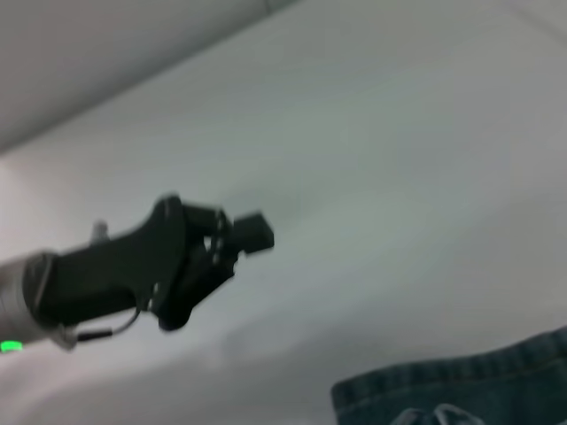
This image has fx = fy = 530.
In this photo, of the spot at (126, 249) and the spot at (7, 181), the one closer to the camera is the spot at (126, 249).
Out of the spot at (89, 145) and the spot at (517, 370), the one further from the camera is the spot at (89, 145).
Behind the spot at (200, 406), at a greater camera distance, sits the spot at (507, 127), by 64mm.
